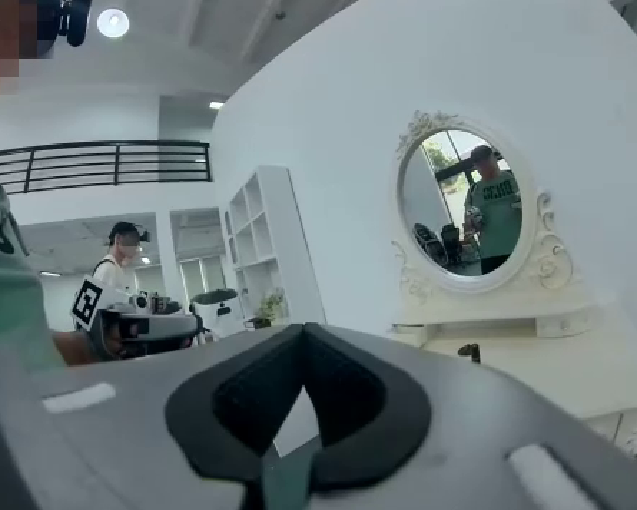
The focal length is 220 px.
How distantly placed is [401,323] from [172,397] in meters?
0.922

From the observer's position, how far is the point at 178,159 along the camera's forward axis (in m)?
2.896

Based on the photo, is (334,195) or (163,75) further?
(163,75)

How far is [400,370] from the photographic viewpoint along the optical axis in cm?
7.3

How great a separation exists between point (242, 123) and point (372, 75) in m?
1.704

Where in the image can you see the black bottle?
(470, 353)

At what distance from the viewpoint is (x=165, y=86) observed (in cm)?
286.4

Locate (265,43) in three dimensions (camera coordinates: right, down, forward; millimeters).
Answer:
(-1081, -4392, 3148)

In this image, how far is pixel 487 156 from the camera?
60.1 cm

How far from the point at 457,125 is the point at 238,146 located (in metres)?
2.215

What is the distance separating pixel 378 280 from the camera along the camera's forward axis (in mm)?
1080

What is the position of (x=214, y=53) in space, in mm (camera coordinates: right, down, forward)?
(-2323, -4394, 3209)

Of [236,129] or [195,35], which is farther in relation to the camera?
[195,35]

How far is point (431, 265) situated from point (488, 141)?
0.505 metres

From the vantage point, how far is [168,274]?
8.331ft

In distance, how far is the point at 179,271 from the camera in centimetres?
265.1

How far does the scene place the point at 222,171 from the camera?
266.1 centimetres
